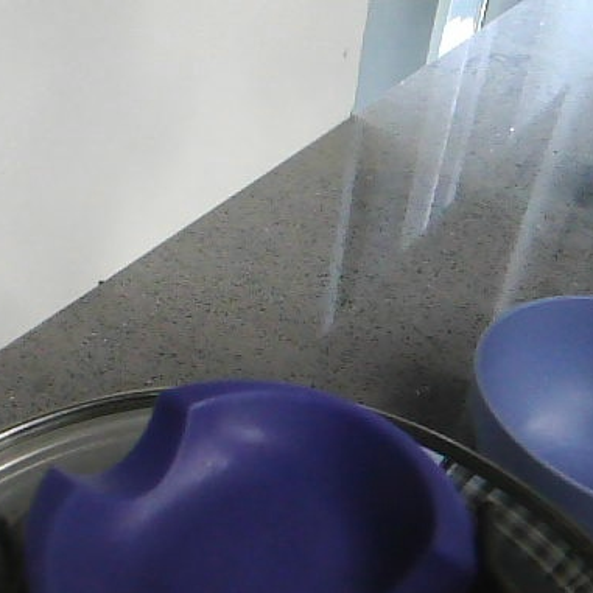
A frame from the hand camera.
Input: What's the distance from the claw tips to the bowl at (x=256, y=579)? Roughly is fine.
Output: approx. 1 centimetre
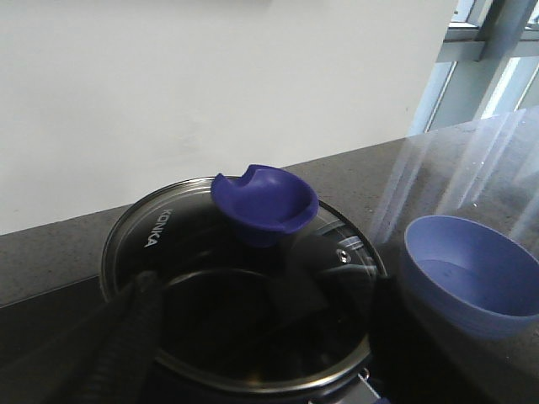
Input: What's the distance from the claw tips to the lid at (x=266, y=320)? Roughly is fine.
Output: approx. 10 centimetres
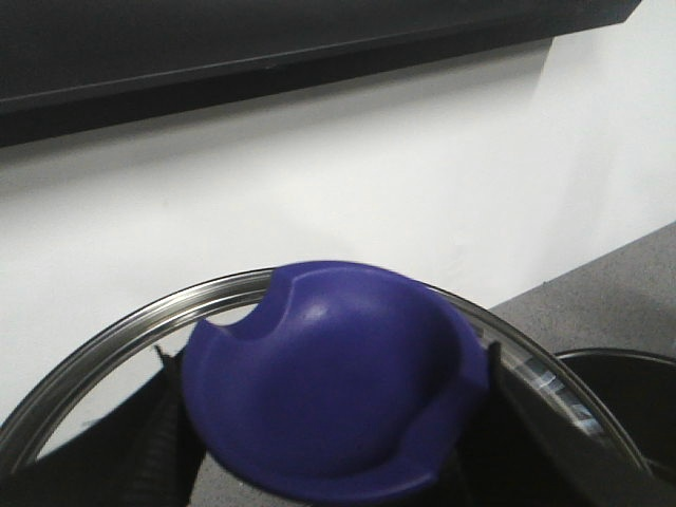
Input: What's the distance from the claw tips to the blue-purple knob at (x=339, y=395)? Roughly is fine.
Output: approx. 1 centimetre
